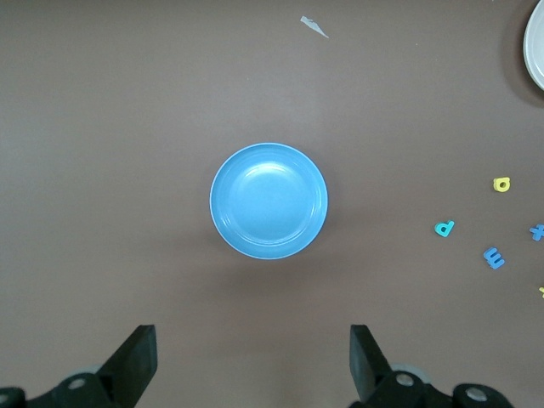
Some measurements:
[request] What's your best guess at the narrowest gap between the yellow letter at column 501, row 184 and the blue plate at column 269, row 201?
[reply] Approx. 30 cm
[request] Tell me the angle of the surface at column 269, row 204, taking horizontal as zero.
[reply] Approx. 2 degrees
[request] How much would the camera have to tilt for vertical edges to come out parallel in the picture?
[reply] Approx. 82 degrees
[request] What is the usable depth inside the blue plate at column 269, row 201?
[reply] Approx. 2 cm
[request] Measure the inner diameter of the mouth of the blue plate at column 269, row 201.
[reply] Approx. 18 cm
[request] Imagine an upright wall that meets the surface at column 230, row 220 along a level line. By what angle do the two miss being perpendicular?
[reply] Approx. 22 degrees
